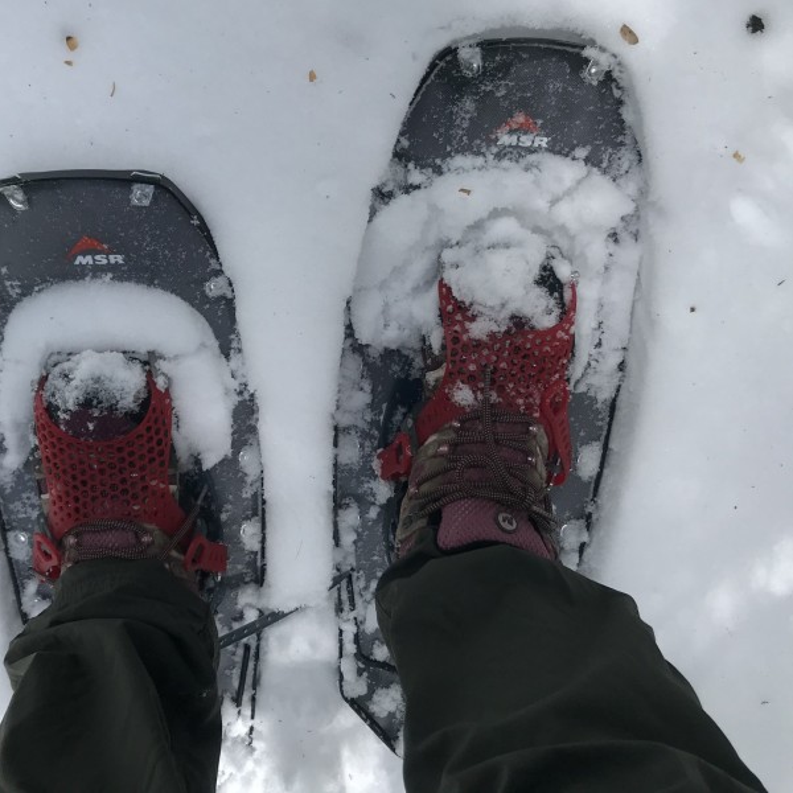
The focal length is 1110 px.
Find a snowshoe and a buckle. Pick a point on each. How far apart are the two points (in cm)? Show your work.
Snowshoe: pixel (467, 276), depth ≈ 77.6 cm
Buckle: pixel (558, 428), depth ≈ 78.9 cm
Difference in the image plane ≈ 12.6 cm
Depth difference = 78.9 − 77.6 = 1.3 cm
Straight-line distance = √(difference in the image plane² + depth difference²) = √(12.6² + 1.3²) = 12.7 cm
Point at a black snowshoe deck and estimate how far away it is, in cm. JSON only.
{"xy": [435, 134], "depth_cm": 79.4}
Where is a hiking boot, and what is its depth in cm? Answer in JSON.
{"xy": [488, 435], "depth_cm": 76.8}
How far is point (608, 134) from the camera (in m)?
0.796
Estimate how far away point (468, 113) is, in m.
0.791
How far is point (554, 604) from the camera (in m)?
0.640
